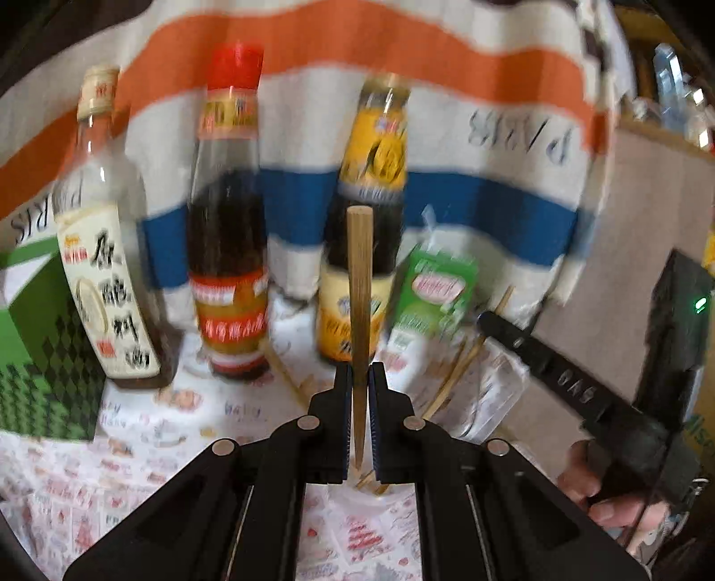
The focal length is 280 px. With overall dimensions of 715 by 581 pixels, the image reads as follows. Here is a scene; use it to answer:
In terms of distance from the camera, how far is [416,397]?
28.3cm

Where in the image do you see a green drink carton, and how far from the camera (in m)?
(436, 300), 0.256 m

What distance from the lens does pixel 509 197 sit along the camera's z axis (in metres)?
0.210

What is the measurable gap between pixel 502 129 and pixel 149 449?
455 millimetres

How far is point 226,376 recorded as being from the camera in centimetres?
21.2

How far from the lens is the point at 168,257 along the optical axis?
0.563 feet

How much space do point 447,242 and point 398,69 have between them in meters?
0.185

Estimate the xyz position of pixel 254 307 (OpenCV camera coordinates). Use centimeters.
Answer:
(-7.4, 0.6, 19.1)

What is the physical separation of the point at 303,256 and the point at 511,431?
43.4 cm

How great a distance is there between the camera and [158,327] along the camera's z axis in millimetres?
185

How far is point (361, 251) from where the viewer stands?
0.247 ft

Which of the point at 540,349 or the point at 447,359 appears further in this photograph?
the point at 447,359

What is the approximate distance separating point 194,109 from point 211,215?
3.07 inches

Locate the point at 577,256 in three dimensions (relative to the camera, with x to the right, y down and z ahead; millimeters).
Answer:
(268, -51, 251)

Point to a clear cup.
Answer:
(492, 393)

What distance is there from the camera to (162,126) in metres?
0.119

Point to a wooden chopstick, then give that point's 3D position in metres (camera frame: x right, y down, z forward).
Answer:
[360, 277], at (0.001, -0.006, 0.081)

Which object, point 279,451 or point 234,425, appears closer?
point 279,451

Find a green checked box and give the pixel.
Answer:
[31, 340]

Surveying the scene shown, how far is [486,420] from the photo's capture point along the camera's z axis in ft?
1.391

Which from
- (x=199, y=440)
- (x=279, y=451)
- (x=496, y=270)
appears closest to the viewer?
(x=279, y=451)
